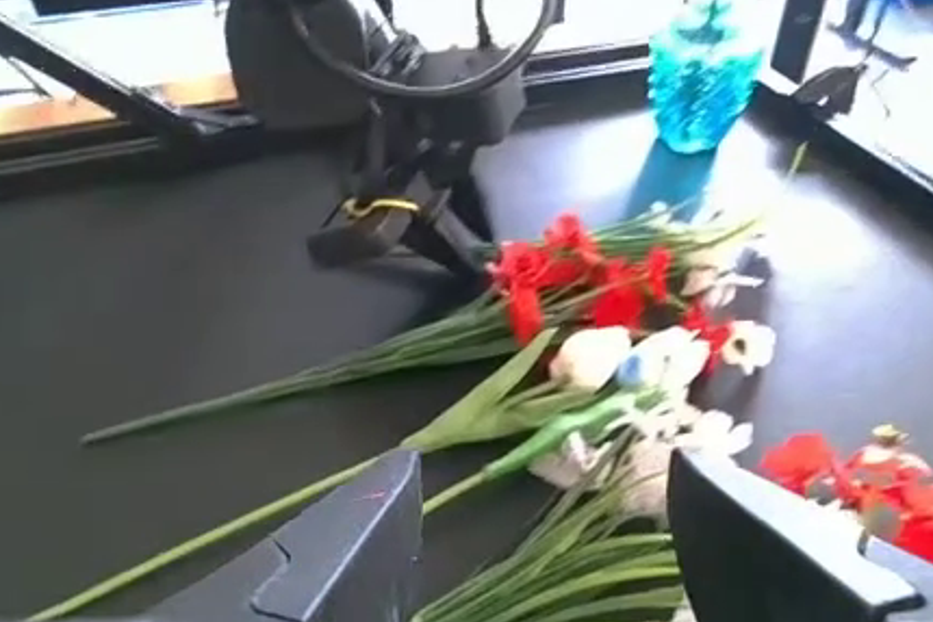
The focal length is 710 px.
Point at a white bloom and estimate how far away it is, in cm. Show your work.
Pixel: (593, 352)
Opposite edges: (566, 338), (615, 370)
Span in the image = sqrt((615 - 566)^2 + (370 - 338)^2) = 59 px
True span ≈ 3.0 cm
Depth = focal length * true span / span in the image = 710 * 3.0 / 59 = 36.1 cm
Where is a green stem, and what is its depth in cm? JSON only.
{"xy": [179, 553], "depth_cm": 31.6}
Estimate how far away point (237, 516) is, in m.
0.33
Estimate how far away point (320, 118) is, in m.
0.32
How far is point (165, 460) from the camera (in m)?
0.36
